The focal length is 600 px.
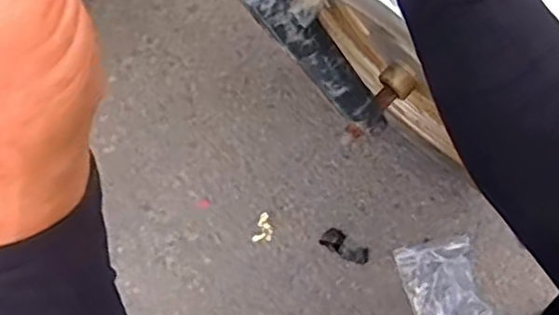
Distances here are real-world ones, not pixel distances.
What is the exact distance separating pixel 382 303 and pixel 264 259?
0.539ft

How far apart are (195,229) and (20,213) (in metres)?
0.662

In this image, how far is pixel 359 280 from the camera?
0.801 m

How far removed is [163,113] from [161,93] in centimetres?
3.2

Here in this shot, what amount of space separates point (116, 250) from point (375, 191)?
34.5cm

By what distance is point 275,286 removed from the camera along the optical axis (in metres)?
0.823

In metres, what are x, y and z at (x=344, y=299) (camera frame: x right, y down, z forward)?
(0.087, 0.179, 0.800)

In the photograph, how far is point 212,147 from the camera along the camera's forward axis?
0.884m

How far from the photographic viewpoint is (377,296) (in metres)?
0.790

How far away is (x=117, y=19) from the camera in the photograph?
0.959m

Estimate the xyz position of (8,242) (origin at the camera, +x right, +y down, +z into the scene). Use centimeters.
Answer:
(-7.9, 2.4, 20.9)

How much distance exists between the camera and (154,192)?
0.885 m

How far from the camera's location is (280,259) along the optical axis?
82.8 centimetres

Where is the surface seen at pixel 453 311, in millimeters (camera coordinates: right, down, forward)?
(217, 191, 749)

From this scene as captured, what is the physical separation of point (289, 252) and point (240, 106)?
21.8 centimetres

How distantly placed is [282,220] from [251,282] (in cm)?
8.6

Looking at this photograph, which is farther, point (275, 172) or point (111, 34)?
point (111, 34)

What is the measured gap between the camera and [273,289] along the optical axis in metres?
0.822

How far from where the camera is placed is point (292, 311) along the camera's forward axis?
2.658 feet
